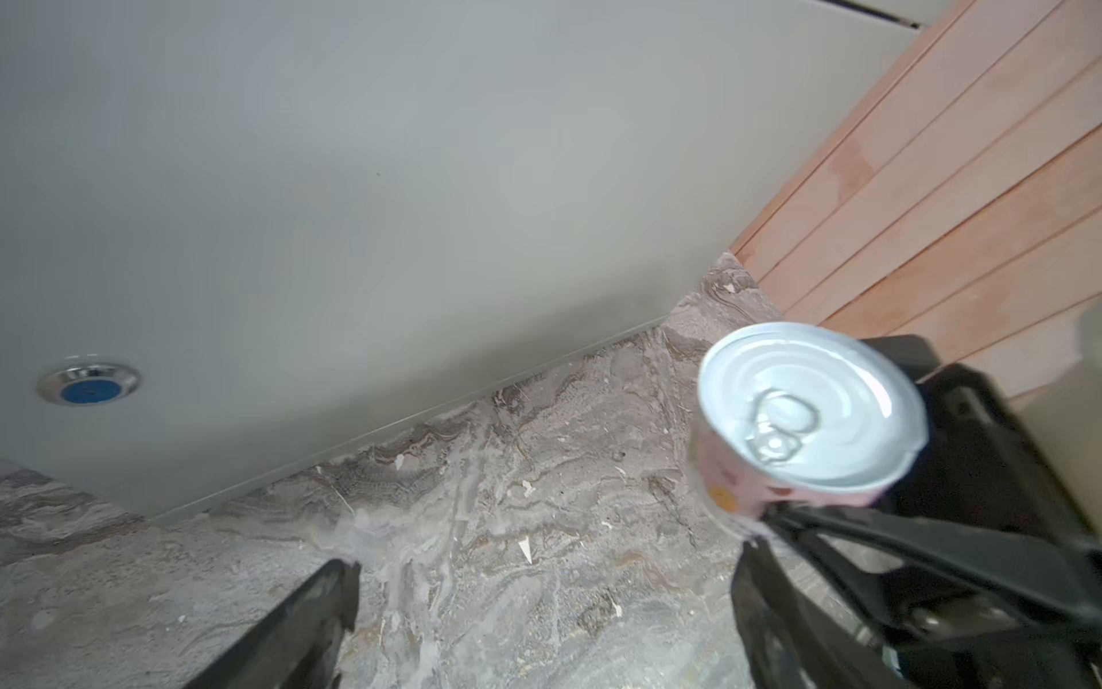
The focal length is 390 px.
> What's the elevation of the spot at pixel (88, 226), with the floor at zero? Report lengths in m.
0.24 m.
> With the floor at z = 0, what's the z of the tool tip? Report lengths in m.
0.25 m.
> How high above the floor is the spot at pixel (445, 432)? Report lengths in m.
0.00 m.
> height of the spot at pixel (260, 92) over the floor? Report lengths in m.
0.28 m.
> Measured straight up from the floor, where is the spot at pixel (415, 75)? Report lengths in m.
0.29 m.
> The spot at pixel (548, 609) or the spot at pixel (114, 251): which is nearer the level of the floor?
The spot at pixel (548, 609).
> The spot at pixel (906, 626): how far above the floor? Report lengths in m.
0.23 m.
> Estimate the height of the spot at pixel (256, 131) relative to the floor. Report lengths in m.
0.27 m.
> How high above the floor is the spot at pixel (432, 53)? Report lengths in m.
0.29 m.
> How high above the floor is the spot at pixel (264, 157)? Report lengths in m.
0.26 m.
